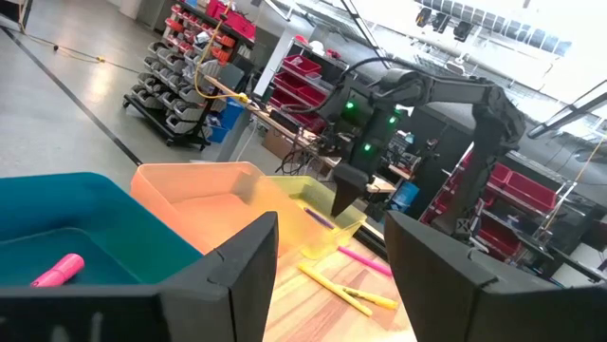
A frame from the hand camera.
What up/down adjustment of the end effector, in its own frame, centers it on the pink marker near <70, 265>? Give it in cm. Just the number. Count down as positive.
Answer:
+11.1
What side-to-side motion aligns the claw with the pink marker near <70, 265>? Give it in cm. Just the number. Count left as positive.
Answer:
+21.7
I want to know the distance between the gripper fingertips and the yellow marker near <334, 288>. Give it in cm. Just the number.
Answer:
41.9
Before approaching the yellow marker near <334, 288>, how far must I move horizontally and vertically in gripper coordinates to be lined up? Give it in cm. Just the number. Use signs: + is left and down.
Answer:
(-3.4, +28.6)
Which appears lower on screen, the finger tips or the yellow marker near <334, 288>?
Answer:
the yellow marker near <334, 288>
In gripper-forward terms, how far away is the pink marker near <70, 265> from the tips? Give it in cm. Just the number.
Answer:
12.6
